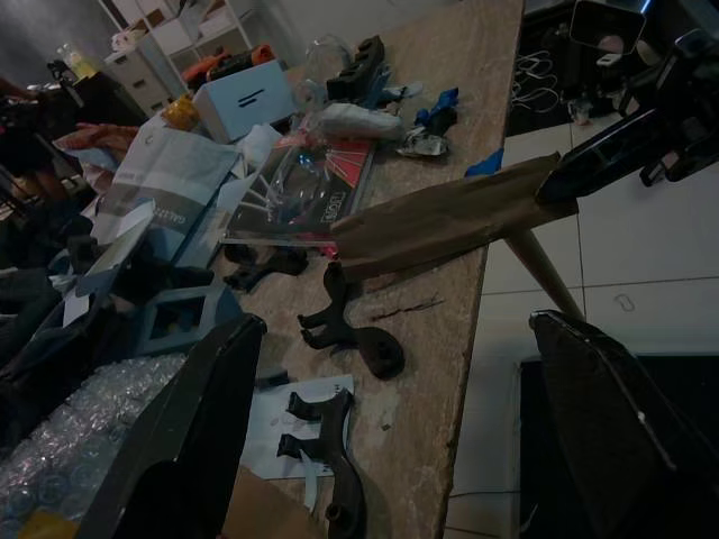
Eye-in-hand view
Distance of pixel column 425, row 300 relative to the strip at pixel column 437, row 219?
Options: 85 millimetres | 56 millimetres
56 millimetres

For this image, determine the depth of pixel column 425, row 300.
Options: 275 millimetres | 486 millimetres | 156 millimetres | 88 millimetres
275 millimetres

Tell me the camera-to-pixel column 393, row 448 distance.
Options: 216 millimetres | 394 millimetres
216 millimetres

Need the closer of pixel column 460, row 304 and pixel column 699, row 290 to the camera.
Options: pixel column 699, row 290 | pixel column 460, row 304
pixel column 460, row 304

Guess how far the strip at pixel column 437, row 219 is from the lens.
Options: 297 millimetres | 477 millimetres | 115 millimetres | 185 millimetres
297 millimetres

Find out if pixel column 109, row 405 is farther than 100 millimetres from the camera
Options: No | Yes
Yes

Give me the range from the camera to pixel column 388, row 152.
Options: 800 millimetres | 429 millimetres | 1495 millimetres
429 millimetres

